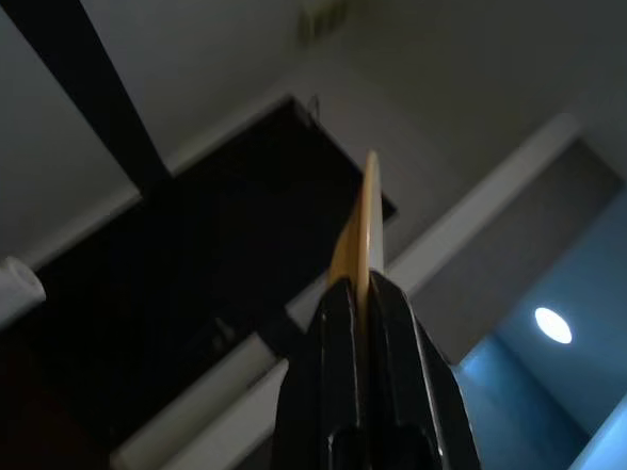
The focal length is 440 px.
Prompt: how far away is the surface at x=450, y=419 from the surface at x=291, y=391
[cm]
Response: 2.7 cm

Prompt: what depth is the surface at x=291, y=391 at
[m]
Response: 0.077 m

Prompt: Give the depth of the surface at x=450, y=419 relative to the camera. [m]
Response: 0.071 m

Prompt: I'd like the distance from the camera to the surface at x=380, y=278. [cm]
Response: 10.3 cm

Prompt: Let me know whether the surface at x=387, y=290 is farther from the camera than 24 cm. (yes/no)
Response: no

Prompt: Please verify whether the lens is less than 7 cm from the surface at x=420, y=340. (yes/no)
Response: no

